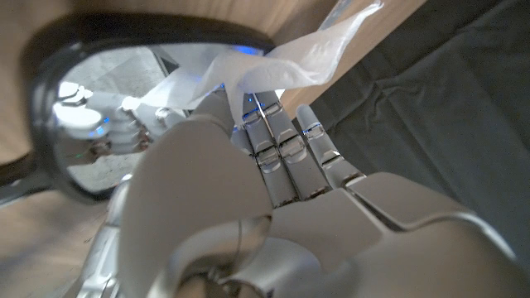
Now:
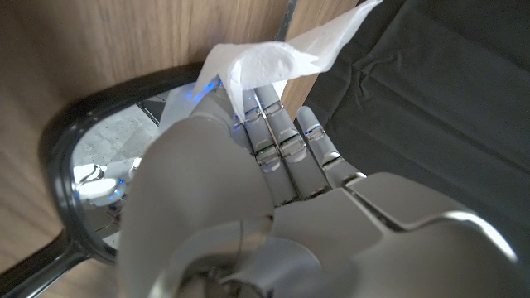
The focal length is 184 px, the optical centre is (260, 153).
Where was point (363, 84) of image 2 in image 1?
[378, 104]
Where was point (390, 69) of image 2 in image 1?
[409, 100]
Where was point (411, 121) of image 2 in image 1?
[409, 156]
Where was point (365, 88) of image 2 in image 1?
[379, 109]
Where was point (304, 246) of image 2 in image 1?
on the gripper
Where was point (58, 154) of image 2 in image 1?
moved
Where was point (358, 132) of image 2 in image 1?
[357, 149]
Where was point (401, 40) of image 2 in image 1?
[430, 75]
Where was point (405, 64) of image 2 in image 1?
[424, 101]
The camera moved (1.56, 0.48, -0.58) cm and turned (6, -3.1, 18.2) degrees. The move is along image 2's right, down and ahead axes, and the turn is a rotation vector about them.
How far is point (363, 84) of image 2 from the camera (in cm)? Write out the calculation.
In image 1: (378, 104)
Lens distortion: small
With the camera's turn undone = (378, 104) rotated by (-6, 3.1, -18.2) degrees = (370, 87)
Shift in x = 370 - 363 = 7 px, too small to triangulate
Depth by eye: about 39.7 cm
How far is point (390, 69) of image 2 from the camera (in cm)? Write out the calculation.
In image 1: (409, 100)
Lens distortion: small, but non-square pixels can throw off triangulation
Depth by eye: about 36.0 cm
